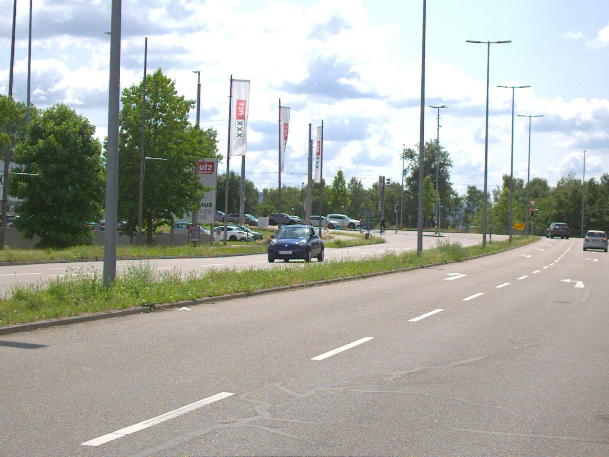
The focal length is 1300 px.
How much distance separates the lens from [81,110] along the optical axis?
62.6 m

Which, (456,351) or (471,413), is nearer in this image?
(471,413)

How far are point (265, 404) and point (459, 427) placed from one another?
167 cm

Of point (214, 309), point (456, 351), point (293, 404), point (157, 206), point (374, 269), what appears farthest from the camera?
point (157, 206)

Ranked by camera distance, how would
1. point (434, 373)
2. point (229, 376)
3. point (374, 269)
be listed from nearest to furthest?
point (229, 376) < point (434, 373) < point (374, 269)

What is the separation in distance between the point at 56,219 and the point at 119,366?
50.4 m

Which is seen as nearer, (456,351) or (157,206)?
(456,351)

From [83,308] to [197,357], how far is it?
4035 millimetres

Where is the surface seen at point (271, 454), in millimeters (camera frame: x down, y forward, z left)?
(1507, 8780, 225)

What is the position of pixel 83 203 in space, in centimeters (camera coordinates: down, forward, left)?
(-121, 6250, 1062)

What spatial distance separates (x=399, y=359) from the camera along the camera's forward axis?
583 inches

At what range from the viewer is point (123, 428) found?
937 centimetres

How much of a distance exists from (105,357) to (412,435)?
14.9 feet

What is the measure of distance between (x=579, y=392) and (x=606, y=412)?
3.73 feet

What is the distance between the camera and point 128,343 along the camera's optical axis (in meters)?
14.9

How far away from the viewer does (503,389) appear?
12.8 m

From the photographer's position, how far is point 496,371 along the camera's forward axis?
1422 cm

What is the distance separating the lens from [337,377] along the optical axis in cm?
1289

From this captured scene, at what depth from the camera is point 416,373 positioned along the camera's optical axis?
1357cm

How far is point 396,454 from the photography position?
29.5 ft

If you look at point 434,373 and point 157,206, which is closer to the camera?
point 434,373

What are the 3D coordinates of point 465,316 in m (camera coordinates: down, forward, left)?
(1.44, 21.45, -2.64)

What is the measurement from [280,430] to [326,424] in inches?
24.8
